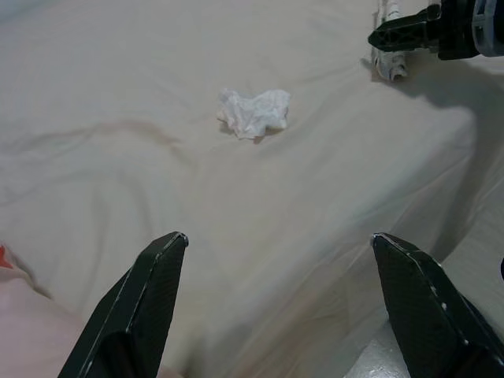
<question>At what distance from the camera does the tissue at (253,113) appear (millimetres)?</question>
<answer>326 mm</answer>
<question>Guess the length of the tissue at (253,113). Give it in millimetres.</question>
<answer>72 mm</answer>
